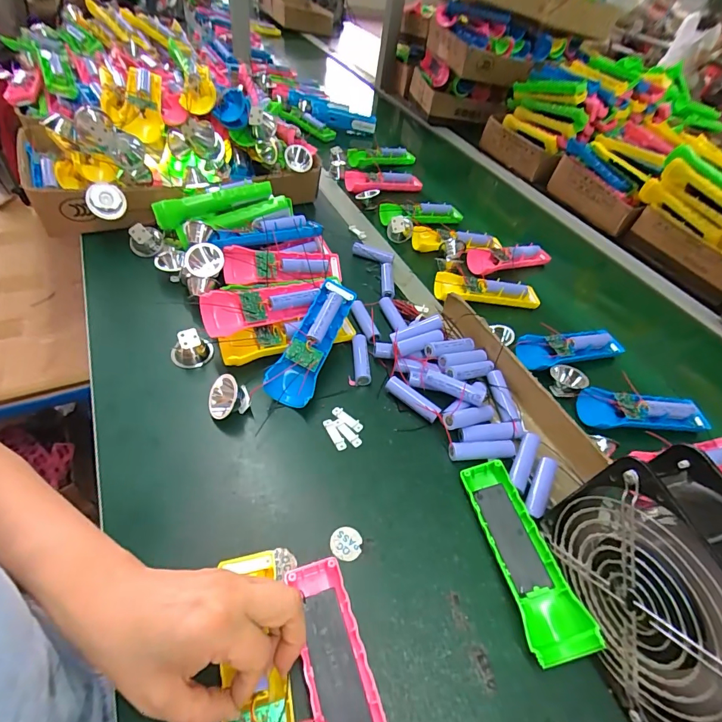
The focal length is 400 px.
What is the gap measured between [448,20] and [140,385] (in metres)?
0.990

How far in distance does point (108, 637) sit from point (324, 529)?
0.171 m

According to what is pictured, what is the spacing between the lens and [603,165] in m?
0.770

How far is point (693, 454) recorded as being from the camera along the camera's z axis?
0.267 meters

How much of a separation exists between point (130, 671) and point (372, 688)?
0.151 m

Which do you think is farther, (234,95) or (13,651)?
(234,95)

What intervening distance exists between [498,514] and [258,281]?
0.392m

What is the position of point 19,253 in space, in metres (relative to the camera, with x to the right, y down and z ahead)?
(-0.696, -0.219, 0.811)

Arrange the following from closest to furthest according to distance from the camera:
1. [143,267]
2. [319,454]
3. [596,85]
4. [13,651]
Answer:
1. [13,651]
2. [319,454]
3. [143,267]
4. [596,85]

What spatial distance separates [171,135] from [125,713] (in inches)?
25.56

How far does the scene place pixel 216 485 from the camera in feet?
1.182

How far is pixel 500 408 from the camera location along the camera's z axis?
434 millimetres

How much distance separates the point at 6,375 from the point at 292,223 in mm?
505

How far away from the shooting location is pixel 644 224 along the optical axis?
723mm

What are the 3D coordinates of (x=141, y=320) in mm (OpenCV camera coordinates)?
(-274, -50, 496)

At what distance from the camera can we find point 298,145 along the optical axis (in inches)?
25.55

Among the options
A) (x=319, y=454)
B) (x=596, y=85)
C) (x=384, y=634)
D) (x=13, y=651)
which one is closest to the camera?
(x=13, y=651)

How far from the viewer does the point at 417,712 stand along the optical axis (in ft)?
0.899

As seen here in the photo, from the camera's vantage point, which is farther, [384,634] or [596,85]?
[596,85]

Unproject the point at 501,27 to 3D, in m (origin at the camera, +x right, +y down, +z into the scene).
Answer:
(0.316, -0.752, 0.896)

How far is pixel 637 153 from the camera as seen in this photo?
81.0cm

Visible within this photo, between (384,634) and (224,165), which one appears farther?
(224,165)

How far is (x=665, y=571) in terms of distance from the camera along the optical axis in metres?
0.243
